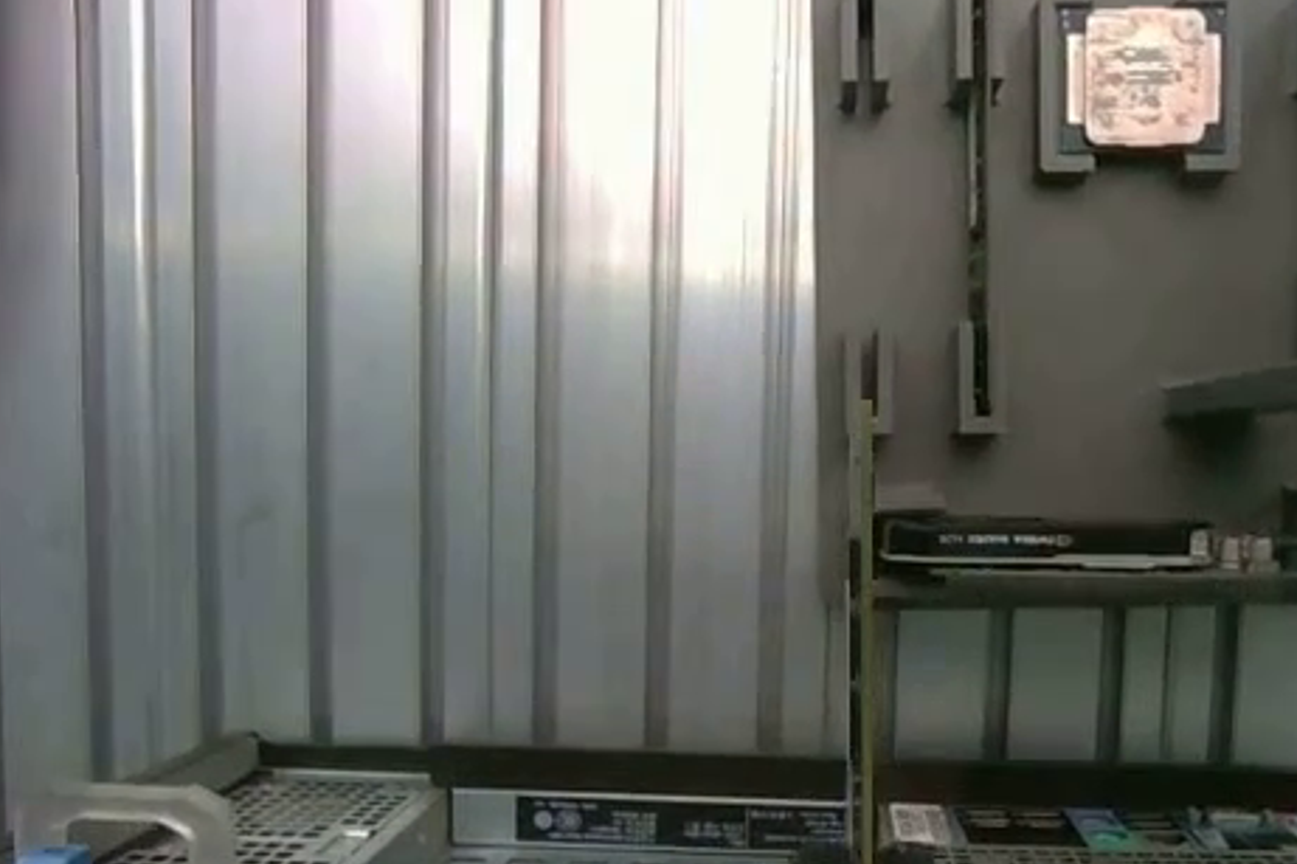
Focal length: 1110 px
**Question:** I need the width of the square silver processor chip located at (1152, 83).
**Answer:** Approximately 4.4 cm.

